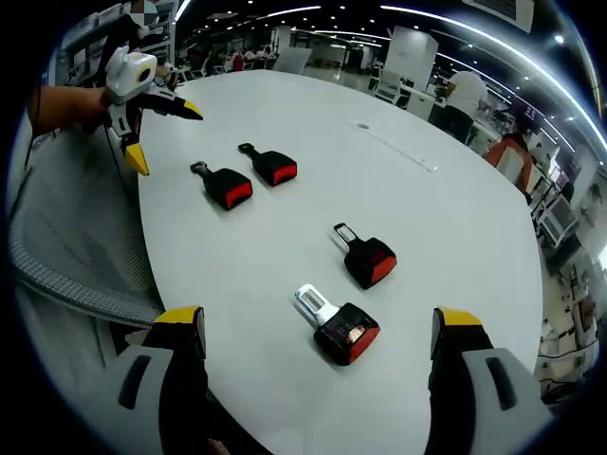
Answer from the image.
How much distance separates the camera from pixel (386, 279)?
~24.9 centimeters
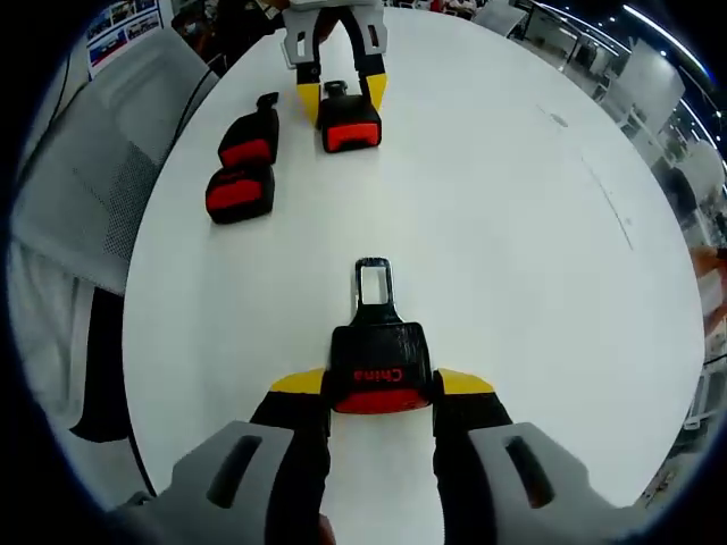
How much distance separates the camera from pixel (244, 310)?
~14.0 centimeters
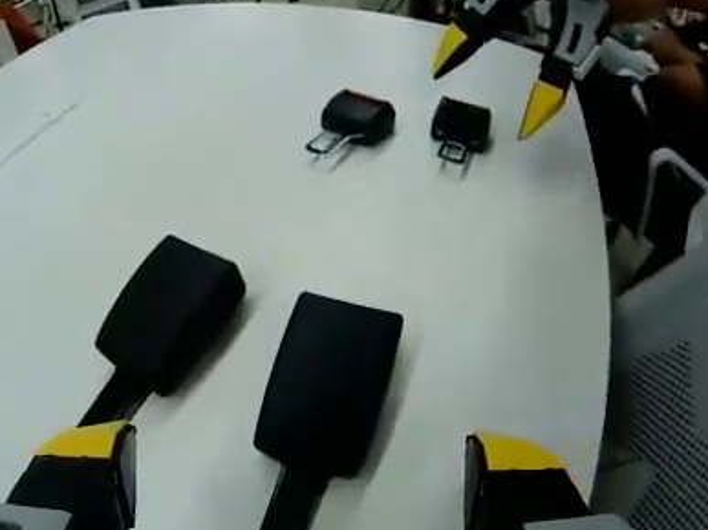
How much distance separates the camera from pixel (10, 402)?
~14.1 centimeters
